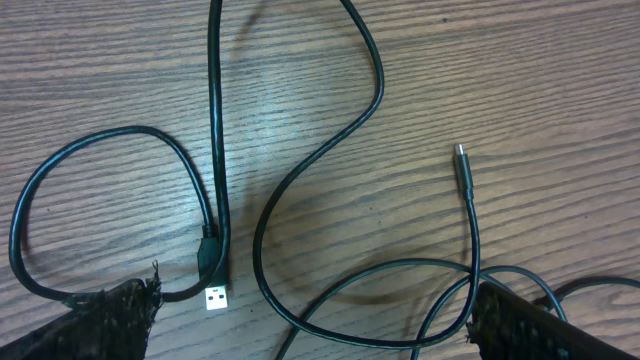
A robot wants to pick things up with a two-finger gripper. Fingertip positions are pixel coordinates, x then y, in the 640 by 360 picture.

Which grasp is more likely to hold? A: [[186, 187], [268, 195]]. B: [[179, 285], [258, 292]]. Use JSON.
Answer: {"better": "A", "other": "slips"}

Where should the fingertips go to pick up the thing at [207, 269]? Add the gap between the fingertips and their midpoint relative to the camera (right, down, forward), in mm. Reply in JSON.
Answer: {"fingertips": [[196, 223], [262, 222]], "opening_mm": 37, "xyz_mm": [-50, 25, 186]}

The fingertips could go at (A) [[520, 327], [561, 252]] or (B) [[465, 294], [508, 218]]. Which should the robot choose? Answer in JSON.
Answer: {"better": "A", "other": "misses"}

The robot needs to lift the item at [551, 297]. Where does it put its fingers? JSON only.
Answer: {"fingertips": [[522, 300], [547, 265]]}

